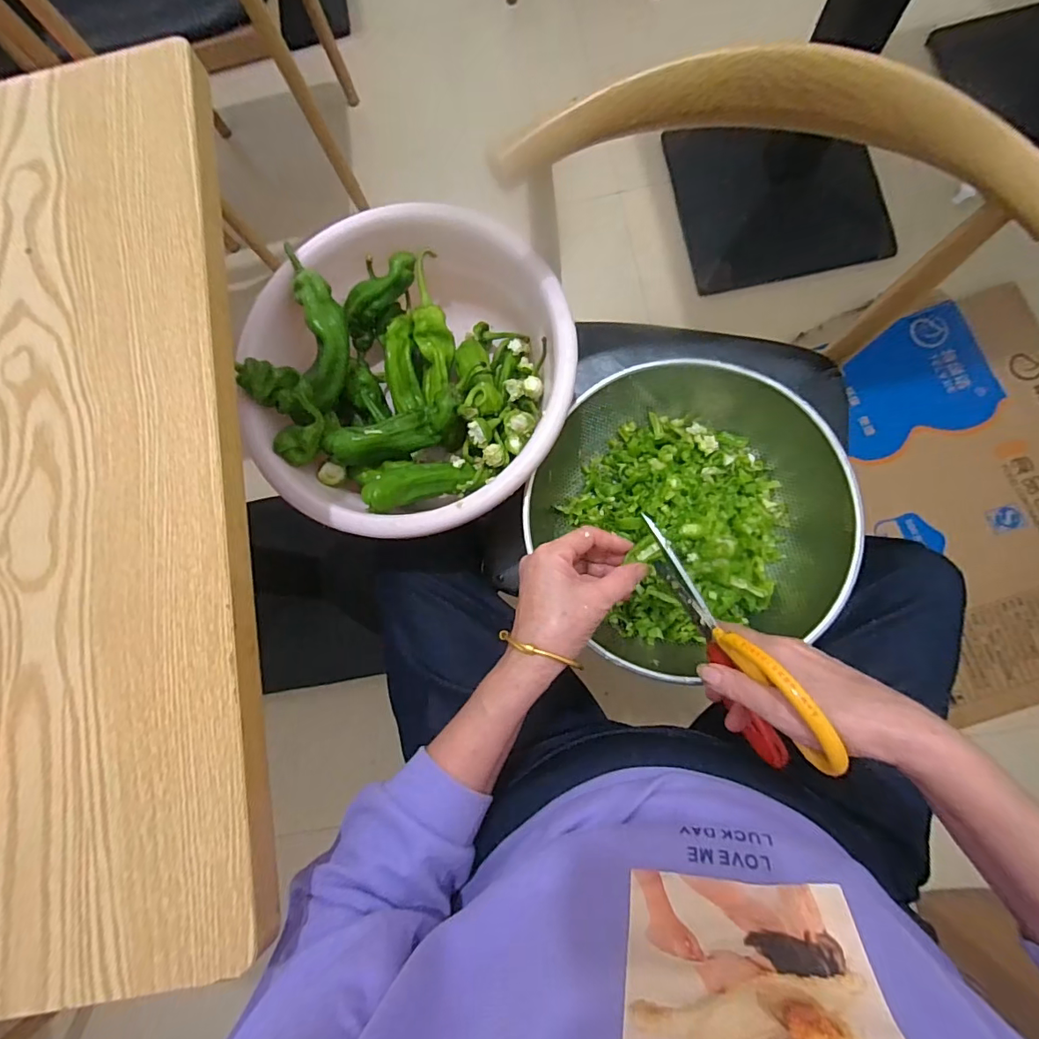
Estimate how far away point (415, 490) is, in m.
0.499
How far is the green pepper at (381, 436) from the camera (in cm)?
53.1
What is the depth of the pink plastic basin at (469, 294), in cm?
54.6
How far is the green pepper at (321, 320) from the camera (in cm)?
52.3
